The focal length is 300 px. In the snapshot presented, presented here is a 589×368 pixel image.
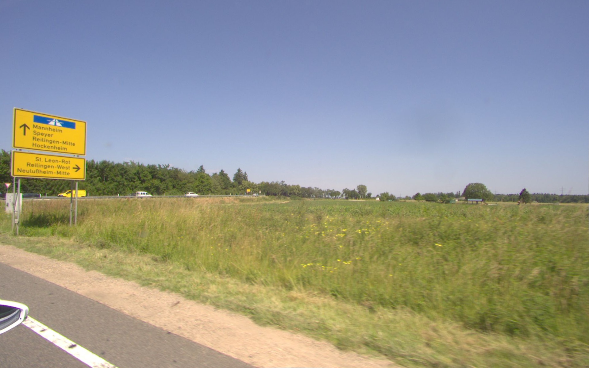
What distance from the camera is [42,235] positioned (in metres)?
10.8

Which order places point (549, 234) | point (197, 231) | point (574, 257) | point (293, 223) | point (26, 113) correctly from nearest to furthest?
1. point (574, 257)
2. point (549, 234)
3. point (197, 231)
4. point (293, 223)
5. point (26, 113)

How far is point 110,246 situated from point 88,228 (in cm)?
229

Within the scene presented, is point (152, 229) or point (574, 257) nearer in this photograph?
point (574, 257)

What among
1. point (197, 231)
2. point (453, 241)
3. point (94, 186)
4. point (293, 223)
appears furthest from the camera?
point (94, 186)

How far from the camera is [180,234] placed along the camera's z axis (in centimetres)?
893

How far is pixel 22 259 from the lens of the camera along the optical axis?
7.12 meters

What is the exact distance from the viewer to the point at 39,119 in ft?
37.1

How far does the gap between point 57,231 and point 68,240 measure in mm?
1479

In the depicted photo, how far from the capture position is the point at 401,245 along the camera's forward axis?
22.4 ft

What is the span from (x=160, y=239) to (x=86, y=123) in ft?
25.9

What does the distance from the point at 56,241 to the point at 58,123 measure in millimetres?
4959

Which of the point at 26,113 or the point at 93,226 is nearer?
the point at 93,226

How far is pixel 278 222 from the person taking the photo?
33.4 feet

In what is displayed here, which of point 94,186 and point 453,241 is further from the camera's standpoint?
point 94,186

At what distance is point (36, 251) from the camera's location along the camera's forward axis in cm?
795

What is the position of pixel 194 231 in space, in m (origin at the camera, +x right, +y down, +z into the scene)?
(-2.85, 1.13, 8.56)

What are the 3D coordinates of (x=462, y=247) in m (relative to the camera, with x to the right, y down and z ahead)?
(3.70, 1.22, 6.66)

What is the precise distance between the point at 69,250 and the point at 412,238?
909 centimetres

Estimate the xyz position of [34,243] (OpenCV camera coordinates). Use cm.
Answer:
(-755, 151, 873)

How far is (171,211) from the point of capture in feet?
36.4

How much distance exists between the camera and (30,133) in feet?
36.4

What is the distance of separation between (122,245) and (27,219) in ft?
23.4
